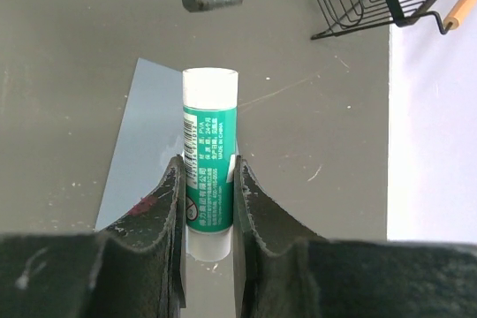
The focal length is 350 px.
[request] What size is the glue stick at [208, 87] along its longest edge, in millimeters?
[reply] 72 mm
